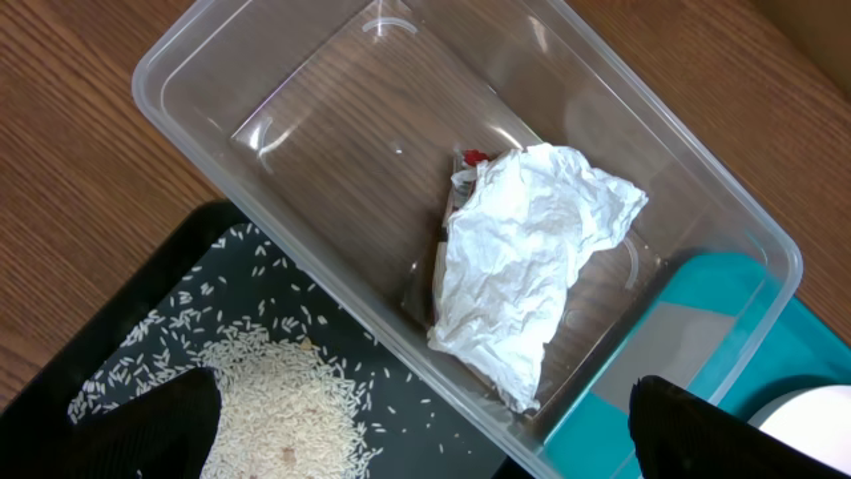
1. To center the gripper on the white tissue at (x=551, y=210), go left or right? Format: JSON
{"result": "right"}
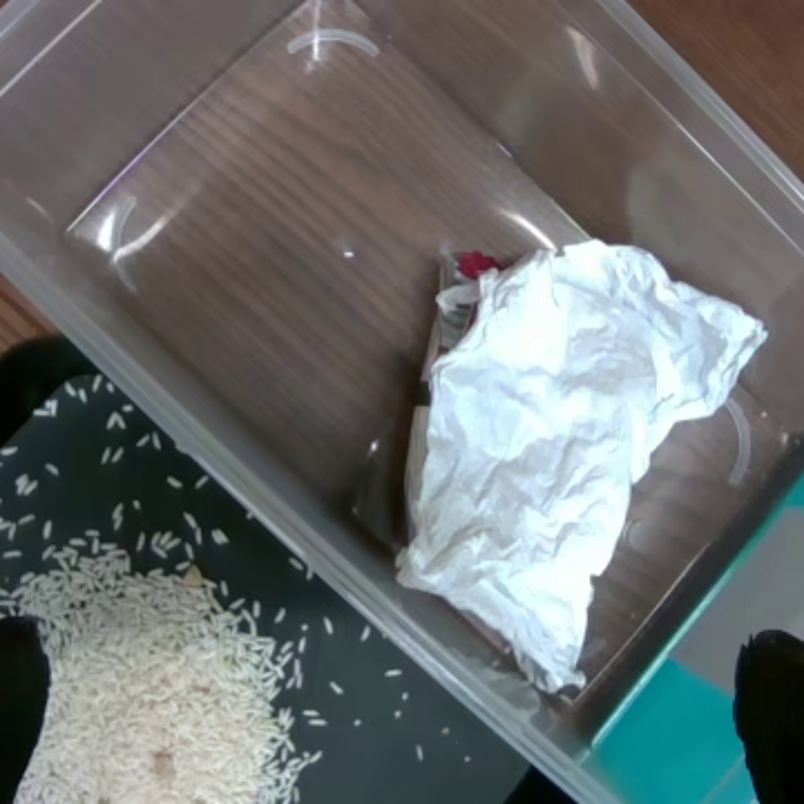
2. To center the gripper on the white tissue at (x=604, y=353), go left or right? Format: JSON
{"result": "right"}
